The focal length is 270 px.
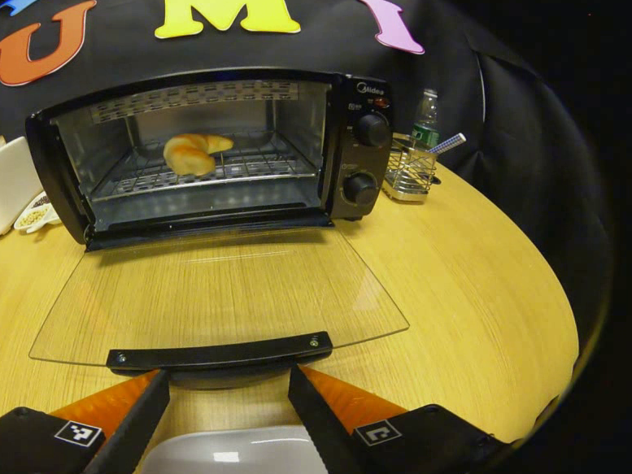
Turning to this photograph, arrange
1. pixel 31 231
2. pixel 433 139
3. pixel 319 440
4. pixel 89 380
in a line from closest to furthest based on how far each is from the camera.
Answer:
pixel 319 440
pixel 89 380
pixel 31 231
pixel 433 139

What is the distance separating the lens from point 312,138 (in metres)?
0.25

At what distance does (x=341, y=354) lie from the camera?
17.2 centimetres

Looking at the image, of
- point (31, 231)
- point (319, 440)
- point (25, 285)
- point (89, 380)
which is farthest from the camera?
point (31, 231)

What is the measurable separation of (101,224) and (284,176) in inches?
8.26

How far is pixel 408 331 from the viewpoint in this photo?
0.647 feet

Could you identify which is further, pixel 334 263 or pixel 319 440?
pixel 334 263

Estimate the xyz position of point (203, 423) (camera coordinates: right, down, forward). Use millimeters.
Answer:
(-58, 130, 109)

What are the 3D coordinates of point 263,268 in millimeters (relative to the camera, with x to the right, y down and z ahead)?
(-48, 33, 234)

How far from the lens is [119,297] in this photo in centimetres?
17.5

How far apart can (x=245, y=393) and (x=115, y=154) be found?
1.164 feet

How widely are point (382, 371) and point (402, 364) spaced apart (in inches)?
0.73

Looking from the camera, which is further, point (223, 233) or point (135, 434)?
point (223, 233)

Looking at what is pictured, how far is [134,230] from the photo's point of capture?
216 mm

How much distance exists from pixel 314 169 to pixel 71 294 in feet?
0.94

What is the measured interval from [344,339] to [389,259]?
0.379 feet

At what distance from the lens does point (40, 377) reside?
83 millimetres

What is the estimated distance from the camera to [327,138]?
0.22m

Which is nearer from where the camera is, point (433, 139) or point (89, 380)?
point (89, 380)

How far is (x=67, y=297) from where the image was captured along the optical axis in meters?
0.16

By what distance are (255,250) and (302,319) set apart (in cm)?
9.7

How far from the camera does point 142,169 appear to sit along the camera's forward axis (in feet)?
0.98

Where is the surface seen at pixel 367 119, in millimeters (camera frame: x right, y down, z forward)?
(53, -115, 206)
